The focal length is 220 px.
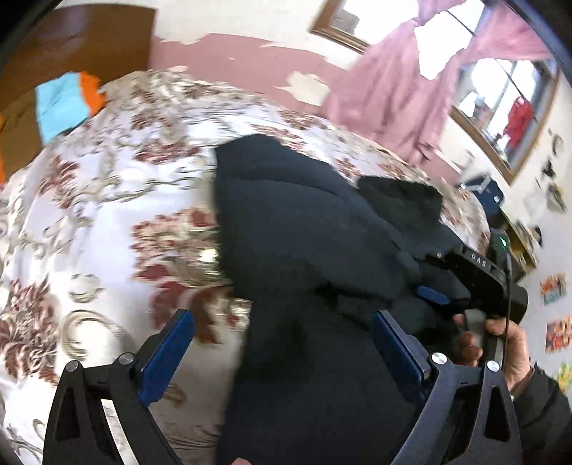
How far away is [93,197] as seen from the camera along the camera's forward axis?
0.275 m

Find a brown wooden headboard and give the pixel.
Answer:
(69, 45)

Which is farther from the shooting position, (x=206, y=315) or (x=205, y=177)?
(x=205, y=177)

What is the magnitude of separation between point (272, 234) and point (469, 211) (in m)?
1.281

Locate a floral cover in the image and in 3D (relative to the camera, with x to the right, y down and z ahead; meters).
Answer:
(105, 215), at (-0.195, -0.023, 0.184)

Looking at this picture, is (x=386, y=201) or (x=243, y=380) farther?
(x=386, y=201)

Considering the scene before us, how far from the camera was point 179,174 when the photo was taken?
0.910 feet

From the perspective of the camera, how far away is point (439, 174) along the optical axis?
116.7cm

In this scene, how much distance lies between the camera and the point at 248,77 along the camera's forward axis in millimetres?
969

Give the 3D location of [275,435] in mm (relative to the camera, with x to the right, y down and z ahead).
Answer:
(-6, 142, 109)

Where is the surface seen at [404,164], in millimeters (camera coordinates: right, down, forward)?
(613, -360, 1010)

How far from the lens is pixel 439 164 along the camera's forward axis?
112.8 cm

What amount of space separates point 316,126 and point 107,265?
82.7 cm

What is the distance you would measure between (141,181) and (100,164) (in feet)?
0.718

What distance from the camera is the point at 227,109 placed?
0.709 m

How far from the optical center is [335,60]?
0.872 m

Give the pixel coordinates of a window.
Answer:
(503,103)

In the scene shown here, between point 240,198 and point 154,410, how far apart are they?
20.9 cm

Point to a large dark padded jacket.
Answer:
(304, 229)

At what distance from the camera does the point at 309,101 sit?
103.6 cm

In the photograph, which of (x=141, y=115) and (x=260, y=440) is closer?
(x=260, y=440)
